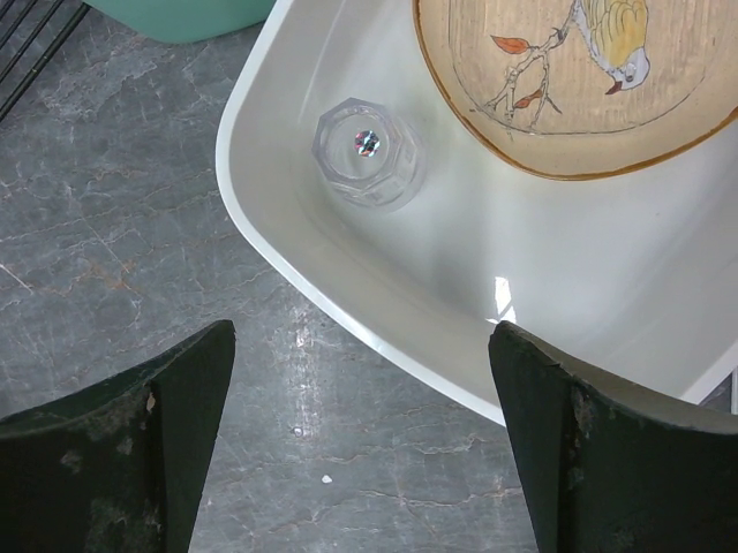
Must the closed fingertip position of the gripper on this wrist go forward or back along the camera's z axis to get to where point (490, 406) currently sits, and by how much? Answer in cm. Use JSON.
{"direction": "forward", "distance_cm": 7.5}

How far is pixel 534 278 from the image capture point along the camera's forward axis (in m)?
0.289

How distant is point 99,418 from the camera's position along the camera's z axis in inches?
2.98

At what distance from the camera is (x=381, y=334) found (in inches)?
9.15

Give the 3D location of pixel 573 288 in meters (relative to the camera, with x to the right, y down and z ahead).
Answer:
(0.131, 0.007, 0.285)

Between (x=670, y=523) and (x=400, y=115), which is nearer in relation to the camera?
(x=670, y=523)

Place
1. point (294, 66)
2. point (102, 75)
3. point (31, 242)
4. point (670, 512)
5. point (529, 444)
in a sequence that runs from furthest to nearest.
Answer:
point (31, 242) > point (102, 75) > point (294, 66) > point (529, 444) > point (670, 512)

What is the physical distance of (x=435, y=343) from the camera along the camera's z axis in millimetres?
255

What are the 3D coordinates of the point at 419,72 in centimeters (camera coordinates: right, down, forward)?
(3.3, -13.1, 28.7)

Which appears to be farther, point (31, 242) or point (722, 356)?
point (31, 242)

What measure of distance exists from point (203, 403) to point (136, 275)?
0.845ft

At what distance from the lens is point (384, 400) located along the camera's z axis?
316 millimetres

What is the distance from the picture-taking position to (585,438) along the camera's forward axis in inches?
3.39

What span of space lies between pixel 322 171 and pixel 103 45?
8.84 inches

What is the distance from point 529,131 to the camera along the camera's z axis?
261mm

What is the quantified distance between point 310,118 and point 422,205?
0.091 m

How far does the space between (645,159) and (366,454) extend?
0.258 m

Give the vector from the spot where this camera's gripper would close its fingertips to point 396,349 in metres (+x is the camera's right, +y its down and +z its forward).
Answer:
(0.017, 0.019, 0.080)

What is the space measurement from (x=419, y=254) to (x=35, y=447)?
25.5 centimetres

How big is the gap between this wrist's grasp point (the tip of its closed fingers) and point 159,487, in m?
0.073

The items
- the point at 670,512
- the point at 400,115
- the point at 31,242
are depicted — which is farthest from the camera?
the point at 31,242

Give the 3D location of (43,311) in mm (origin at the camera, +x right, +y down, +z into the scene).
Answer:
(-260, 28, 358)

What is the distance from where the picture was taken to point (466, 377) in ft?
0.771

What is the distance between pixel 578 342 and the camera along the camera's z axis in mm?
284

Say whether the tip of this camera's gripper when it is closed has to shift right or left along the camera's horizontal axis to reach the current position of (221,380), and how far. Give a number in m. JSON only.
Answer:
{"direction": "left", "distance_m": 0.042}

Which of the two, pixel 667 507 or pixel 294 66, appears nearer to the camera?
pixel 667 507

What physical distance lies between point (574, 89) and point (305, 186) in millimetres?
174
